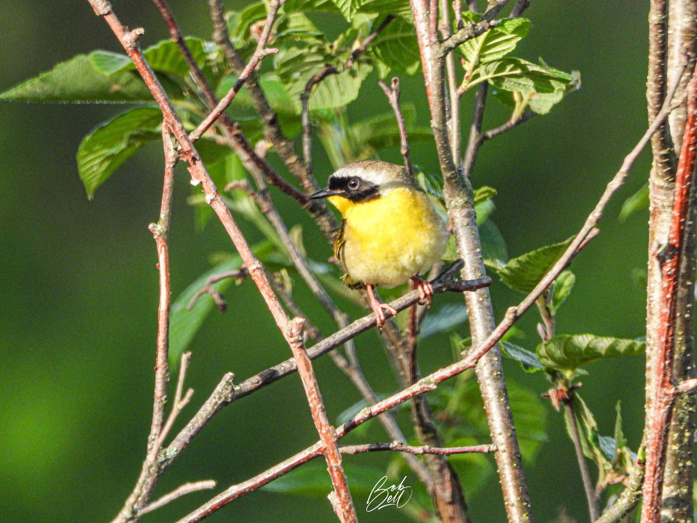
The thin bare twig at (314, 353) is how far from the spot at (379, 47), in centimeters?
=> 20.7 cm
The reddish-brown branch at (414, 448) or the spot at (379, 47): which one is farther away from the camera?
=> The spot at (379, 47)
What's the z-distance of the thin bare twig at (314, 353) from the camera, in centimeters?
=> 50.5 cm
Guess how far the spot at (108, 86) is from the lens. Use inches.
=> 24.7 in
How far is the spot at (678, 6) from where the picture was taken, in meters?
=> 0.505 m
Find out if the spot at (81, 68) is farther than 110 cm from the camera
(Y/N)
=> N
